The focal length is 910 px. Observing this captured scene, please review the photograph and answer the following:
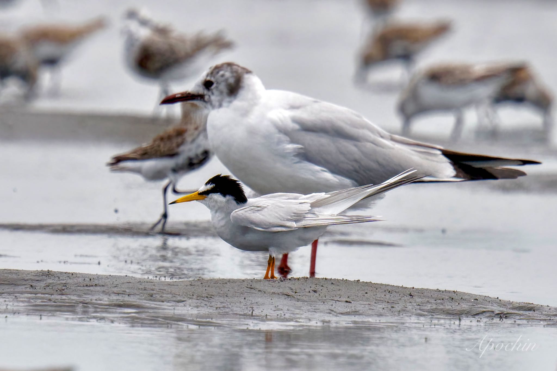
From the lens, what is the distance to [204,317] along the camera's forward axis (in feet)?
14.3

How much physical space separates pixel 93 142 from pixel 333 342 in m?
6.86

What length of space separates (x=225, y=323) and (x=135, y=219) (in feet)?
10.2

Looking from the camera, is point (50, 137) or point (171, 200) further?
point (50, 137)

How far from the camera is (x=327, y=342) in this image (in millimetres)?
4059

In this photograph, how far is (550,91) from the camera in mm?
14711

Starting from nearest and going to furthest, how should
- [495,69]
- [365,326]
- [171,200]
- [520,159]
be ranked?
[365,326]
[520,159]
[171,200]
[495,69]

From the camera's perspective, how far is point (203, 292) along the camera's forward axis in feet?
15.6

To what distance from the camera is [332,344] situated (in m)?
4.03

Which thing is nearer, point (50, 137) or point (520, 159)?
point (520, 159)

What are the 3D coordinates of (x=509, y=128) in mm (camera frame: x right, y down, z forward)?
(3531, -866, 14000)

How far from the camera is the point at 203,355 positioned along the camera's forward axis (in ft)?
12.4

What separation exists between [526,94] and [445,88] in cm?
168

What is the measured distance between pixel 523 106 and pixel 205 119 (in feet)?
27.6

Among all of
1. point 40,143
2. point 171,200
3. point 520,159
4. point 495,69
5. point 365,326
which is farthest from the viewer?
point 495,69

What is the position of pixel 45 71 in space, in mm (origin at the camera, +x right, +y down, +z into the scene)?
(-4377, -2144, 17172)

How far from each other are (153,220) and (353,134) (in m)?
1.93

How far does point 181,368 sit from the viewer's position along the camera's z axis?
362cm

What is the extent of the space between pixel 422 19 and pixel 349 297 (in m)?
19.4

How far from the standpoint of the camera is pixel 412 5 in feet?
87.4

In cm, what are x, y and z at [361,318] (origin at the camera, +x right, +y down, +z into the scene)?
(41, 66, 451)

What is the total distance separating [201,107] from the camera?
673cm
